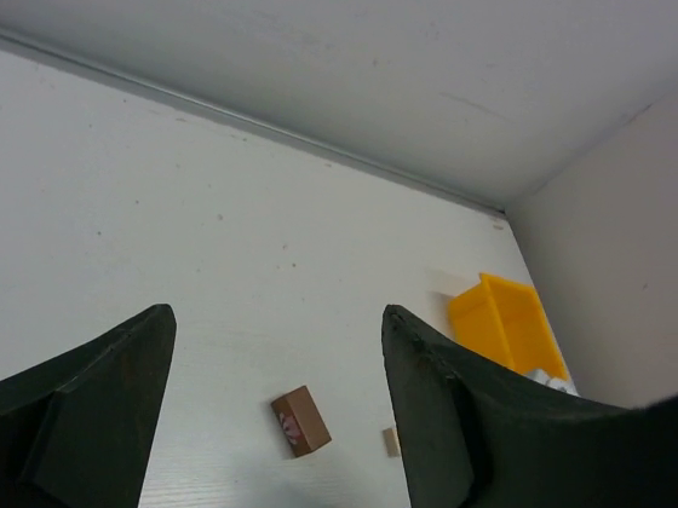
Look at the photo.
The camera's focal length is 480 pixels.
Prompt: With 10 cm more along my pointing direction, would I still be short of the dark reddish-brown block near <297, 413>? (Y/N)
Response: N

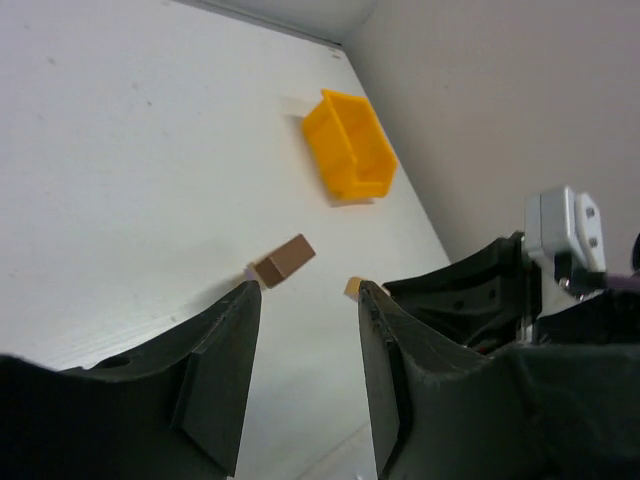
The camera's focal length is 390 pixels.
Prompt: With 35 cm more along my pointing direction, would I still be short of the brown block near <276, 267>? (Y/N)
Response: N

